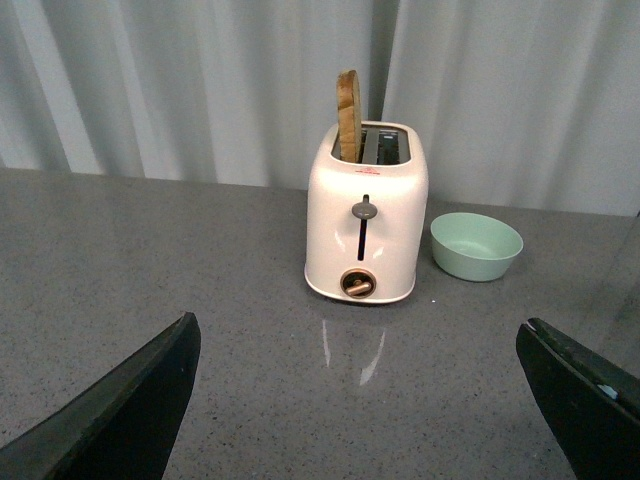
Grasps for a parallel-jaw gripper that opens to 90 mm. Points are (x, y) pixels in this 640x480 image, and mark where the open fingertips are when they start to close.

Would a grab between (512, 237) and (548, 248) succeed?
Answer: No

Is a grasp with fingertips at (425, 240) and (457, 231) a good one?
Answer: No

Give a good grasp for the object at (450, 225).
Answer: [[428, 227], [456, 245]]

